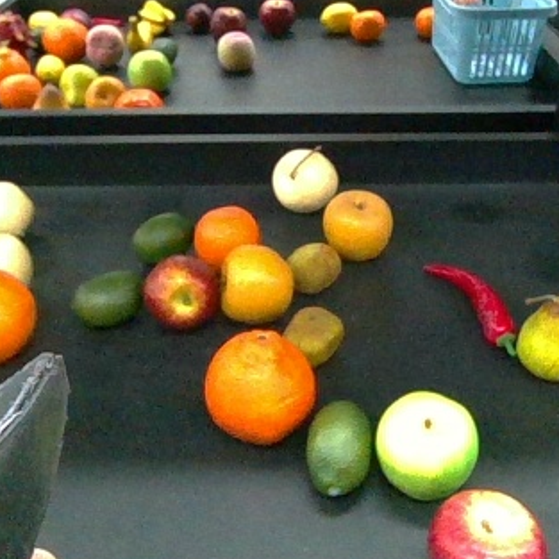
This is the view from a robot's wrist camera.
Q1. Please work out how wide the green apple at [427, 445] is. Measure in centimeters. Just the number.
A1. 8.4

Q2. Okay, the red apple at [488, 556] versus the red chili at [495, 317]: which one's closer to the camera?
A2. red apple

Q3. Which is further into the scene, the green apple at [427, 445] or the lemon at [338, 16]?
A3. lemon

